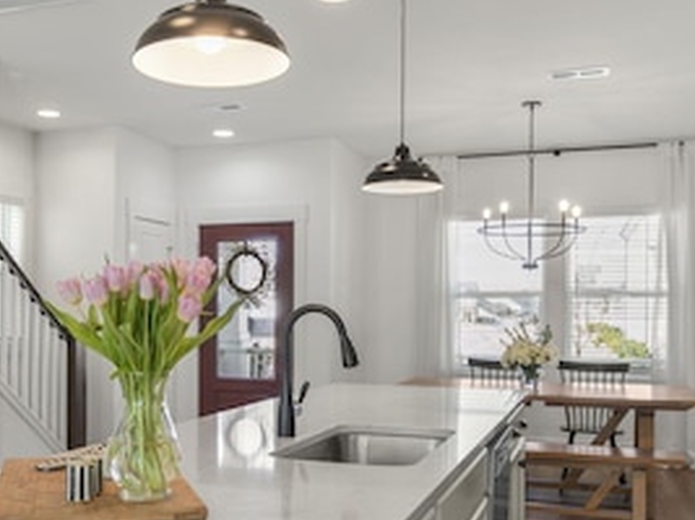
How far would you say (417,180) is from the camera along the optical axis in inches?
184

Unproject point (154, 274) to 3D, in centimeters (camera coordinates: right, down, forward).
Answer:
(-37, 3, 163)

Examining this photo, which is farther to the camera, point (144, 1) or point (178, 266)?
point (144, 1)

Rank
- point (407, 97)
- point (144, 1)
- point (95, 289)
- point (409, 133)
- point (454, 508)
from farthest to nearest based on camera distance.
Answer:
point (409, 133)
point (407, 97)
point (144, 1)
point (454, 508)
point (95, 289)

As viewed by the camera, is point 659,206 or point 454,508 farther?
point 659,206

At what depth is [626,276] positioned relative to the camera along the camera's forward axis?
7961mm

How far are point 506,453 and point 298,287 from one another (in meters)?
4.37

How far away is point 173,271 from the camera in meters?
1.67

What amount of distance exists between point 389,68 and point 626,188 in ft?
10.9

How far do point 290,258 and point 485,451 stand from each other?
4.98 metres

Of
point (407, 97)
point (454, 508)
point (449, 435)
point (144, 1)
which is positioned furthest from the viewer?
point (407, 97)

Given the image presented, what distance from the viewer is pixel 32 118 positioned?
6622 millimetres

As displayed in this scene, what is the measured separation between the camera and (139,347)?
164 cm

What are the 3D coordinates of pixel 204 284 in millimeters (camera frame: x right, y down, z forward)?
(-282, 50, 1689)

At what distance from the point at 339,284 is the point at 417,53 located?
9.16 feet

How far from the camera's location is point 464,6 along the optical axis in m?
4.51

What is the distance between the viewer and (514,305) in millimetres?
8215

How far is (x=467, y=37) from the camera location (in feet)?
16.4

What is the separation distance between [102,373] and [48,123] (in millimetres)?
2022

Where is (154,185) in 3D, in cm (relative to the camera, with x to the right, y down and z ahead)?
(-169, -64, 759)

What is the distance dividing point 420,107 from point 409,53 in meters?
1.32

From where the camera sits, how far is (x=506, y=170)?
8.29 metres
